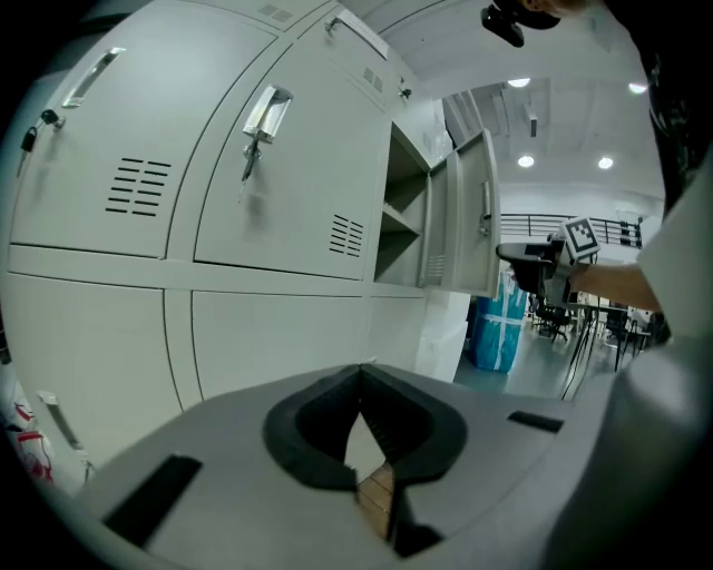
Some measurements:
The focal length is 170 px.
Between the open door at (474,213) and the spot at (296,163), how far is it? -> ~15.1 in
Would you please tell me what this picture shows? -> A wide-angle view over a gripper shows a bank of pale grey-green lockers, one of them open, with a person's arm and another gripper-like device on the right and a room with ceiling lights behind.
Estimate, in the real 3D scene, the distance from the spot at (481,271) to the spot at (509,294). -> Best guess: 53.0 in.
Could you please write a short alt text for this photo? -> A gripper's view of pale metal lockers in a bright indoor space.
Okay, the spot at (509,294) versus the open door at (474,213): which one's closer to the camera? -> The open door at (474,213), it seems.
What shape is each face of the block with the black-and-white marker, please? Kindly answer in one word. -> Square
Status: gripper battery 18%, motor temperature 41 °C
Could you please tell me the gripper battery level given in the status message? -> The gripper battery level is 18%.
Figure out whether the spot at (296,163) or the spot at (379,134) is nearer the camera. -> Closer: the spot at (296,163)
